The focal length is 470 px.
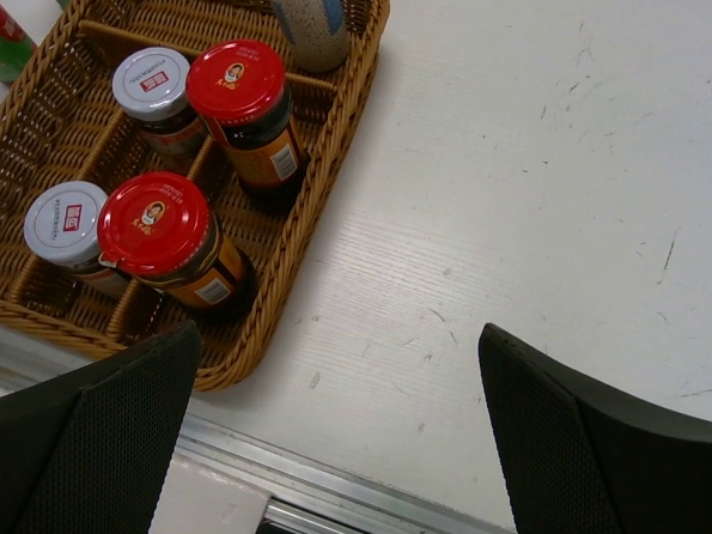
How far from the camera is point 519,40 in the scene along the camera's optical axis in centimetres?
48.3

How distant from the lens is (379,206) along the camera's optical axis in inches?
16.85

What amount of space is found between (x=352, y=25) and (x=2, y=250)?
15.43 inches

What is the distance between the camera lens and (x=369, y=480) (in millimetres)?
354

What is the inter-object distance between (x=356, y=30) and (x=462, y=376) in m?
0.354

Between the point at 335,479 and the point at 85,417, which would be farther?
the point at 335,479

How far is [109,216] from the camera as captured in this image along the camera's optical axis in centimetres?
27.3

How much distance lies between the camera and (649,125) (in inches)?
17.51

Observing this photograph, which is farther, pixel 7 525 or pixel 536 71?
pixel 536 71

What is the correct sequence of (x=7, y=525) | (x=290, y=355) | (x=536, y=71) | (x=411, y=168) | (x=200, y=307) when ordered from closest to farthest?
(x=7, y=525) < (x=200, y=307) < (x=290, y=355) < (x=411, y=168) < (x=536, y=71)

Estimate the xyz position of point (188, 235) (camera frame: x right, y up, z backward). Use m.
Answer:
(-0.096, 0.018, -0.268)

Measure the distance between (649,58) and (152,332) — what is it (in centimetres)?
53.8

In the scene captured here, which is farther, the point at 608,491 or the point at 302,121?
the point at 302,121

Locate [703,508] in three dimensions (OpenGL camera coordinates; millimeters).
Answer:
(41, -29, -54)

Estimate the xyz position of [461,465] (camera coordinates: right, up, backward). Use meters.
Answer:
(0.081, -0.153, -0.354)

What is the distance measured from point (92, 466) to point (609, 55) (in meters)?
0.552

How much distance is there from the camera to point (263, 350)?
1.214 ft

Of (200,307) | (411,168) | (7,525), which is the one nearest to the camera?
(7,525)

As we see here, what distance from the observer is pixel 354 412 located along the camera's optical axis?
37.0 centimetres

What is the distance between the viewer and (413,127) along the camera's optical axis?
0.454 metres

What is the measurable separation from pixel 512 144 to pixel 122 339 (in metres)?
0.376

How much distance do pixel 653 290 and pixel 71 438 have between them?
0.434 meters

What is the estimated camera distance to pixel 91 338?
34.0 cm
